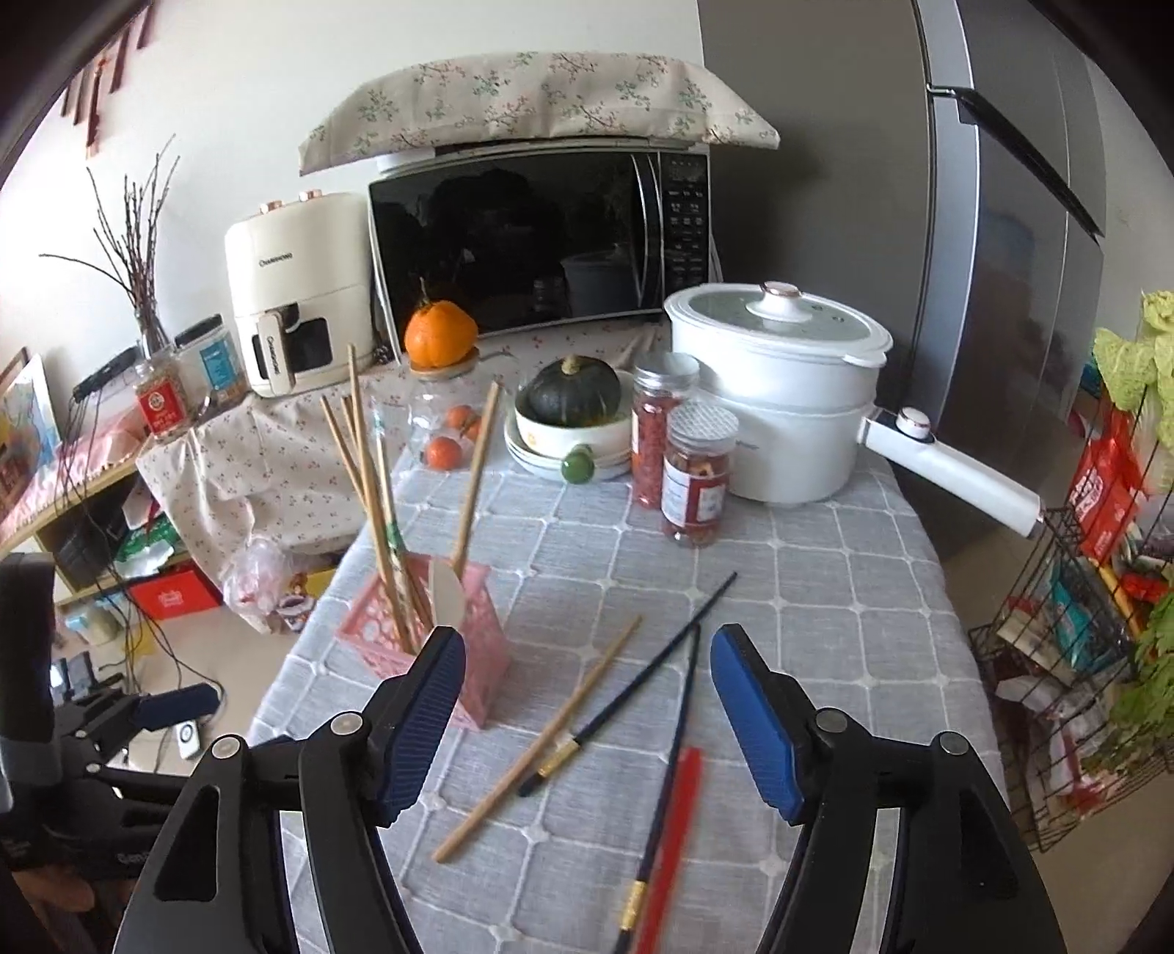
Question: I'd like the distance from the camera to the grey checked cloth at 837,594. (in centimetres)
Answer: 34.3cm.

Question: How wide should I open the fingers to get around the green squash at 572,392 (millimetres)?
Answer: 104mm.

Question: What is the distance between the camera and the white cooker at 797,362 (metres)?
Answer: 0.321m.

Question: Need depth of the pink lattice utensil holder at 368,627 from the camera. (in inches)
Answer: 10.0in.

